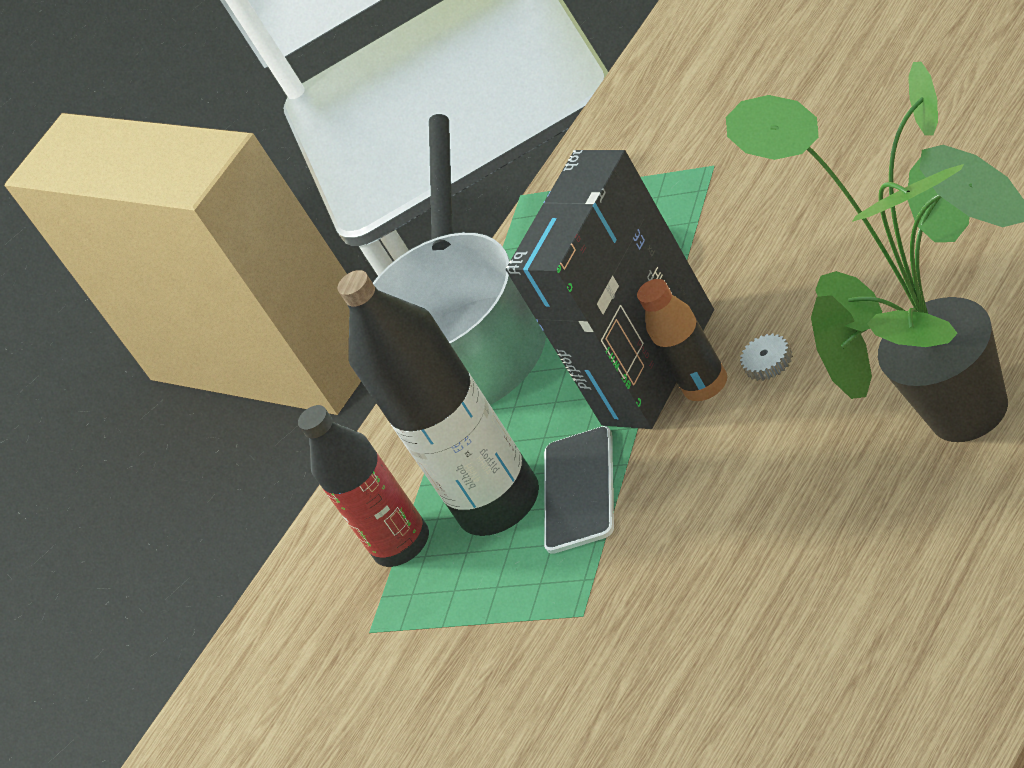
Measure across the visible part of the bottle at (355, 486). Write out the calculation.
Physical size ≈ 6.1 cm
Opposite edges: (333, 502), (385, 465)
Apparent size = √((385 − 333)² + (502 − 465)²) = 64 px
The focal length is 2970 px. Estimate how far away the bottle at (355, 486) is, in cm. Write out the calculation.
Distance from the camera = focal length × physical size / apparent size = 2970 × 6.1 / 64 = 283.1 cm
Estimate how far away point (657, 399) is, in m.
2.859
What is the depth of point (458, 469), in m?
2.790
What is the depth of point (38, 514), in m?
4.799
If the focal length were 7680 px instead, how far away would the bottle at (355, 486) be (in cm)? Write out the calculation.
Distance from the camera = focal length × physical size / apparent size = 7680 × 6.1 / 64 = 732.0 cm
